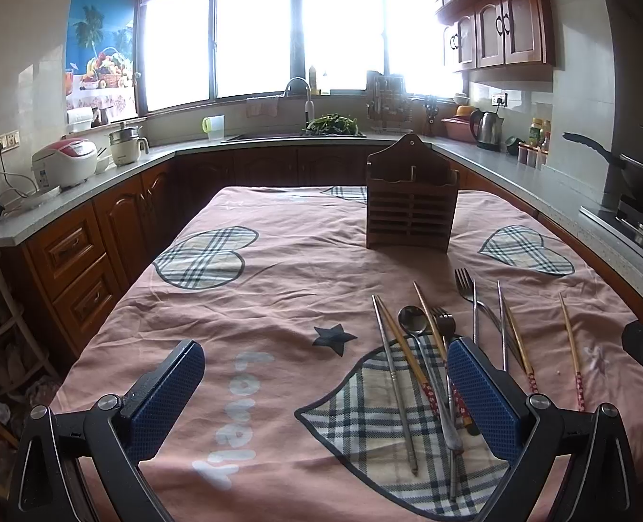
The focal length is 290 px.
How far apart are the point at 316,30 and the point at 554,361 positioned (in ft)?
7.690

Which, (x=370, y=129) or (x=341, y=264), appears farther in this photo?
(x=370, y=129)

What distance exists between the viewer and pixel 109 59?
133.6 centimetres

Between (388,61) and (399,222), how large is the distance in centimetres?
197.4

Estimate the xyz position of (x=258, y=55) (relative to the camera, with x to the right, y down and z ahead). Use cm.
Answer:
(-47.8, -154.3, 178.9)

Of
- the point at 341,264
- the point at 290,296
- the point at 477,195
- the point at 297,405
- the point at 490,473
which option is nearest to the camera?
the point at 490,473

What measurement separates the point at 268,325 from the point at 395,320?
0.142m

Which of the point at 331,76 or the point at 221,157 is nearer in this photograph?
the point at 221,157

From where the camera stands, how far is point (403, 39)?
1688mm

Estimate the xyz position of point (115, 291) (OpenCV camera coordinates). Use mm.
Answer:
(-861, 132, 1011)

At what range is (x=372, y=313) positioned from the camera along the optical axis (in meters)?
0.334

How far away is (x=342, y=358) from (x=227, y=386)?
0.377 ft

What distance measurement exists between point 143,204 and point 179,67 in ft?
4.696

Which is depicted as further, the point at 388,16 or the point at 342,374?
the point at 388,16

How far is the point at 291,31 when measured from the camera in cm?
167.9

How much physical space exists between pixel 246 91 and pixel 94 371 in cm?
223.0

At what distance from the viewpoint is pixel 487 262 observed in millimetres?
428

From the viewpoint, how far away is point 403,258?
1.456 feet

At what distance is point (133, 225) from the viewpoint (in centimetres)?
113.7

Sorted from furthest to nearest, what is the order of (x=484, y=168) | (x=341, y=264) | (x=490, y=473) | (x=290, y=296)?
(x=484, y=168)
(x=341, y=264)
(x=290, y=296)
(x=490, y=473)

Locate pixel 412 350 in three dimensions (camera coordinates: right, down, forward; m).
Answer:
(0.093, 0.092, 0.284)

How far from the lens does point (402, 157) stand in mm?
457

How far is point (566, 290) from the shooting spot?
0.335m
